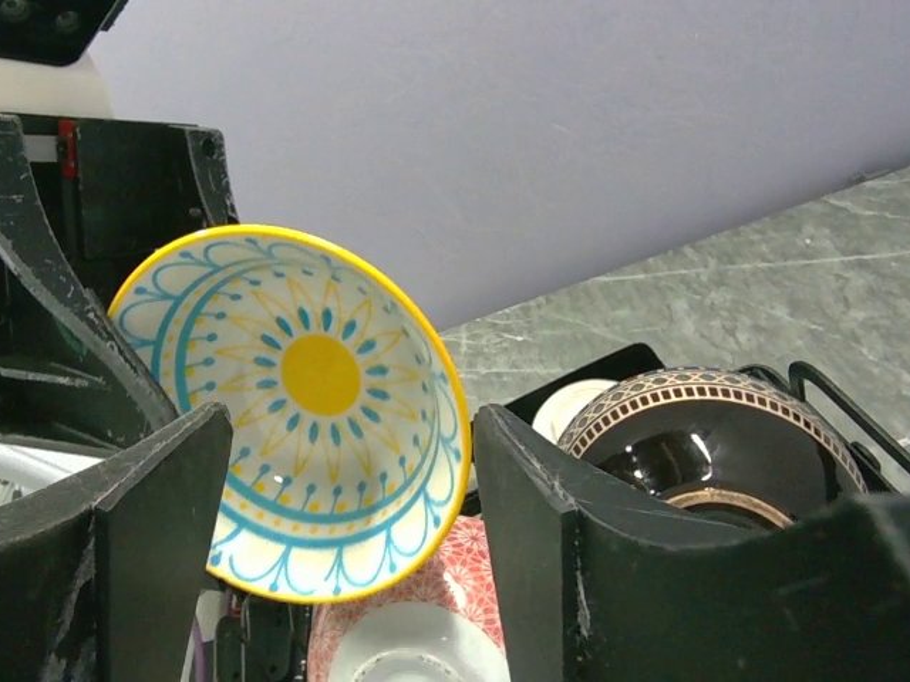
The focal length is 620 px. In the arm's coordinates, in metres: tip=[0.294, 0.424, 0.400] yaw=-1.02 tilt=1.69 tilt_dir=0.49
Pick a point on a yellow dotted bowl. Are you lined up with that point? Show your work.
Yellow dotted bowl: pixel (266, 326)
Where the gripper would land if it went straight down: (430, 515)
Offset right in the picture ≈ -0.040 m
Offset up in the picture ≈ 0.062 m
Picture right, in the arm's axes = (cos(yaw), sin(yaw)) = (cos(-1.02), sin(-1.02)) = (0.523, -0.852)
Picture up, in the arm's axes = (-sin(yaw), cos(yaw)) = (0.852, 0.523)
Move = offset right * picture right + offset up * picture up = -0.040 * (0.523, -0.852) + 0.062 * (0.852, 0.523) = (0.032, 0.067) m
Target = tip + move = (0.294, 0.424) + (0.032, 0.067) = (0.326, 0.491) m
Distance to move = sqrt(0.032^2 + 0.067^2) = 0.074 m
Lined up (within 0.02 m)? 0.074 >= 0.02, so no
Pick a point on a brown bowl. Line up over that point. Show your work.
Brown bowl: pixel (698, 434)
Where the gripper would land if it went straight down: (430, 515)
Offset right in the picture ≈ 0.081 m
Offset up in the picture ≈ 0.032 m
Picture right, in the arm's axes = (cos(yaw), sin(yaw)) = (cos(-1.02), sin(-1.02)) = (0.523, -0.852)
Picture up, in the arm's axes = (-sin(yaw), cos(yaw)) = (0.852, 0.523)
Move = offset right * picture right + offset up * picture up = 0.081 * (0.523, -0.852) + 0.032 * (0.852, 0.523) = (0.070, -0.052) m
Target = tip + move = (0.294, 0.424) + (0.070, -0.052) = (0.364, 0.372) m
Distance to move = sqrt(0.070^2 + (-0.052)^2) = 0.087 m
Lined up to begin with (within 0.02 m)? 0.087 >= 0.02, so no
